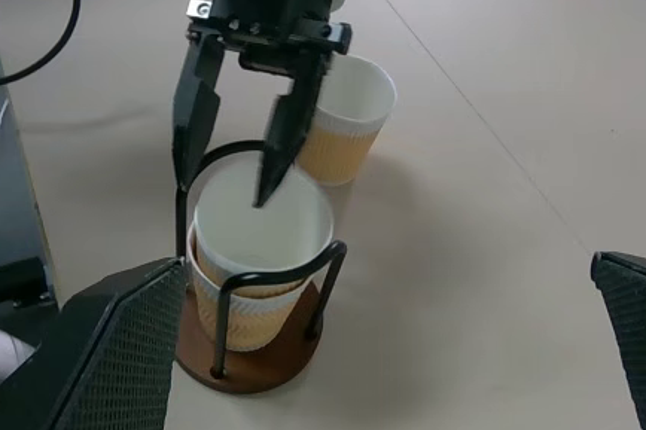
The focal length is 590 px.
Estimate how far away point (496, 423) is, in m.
0.378
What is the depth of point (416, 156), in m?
0.500
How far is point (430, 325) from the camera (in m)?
0.409
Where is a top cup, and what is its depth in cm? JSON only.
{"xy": [299, 229], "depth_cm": 29.6}
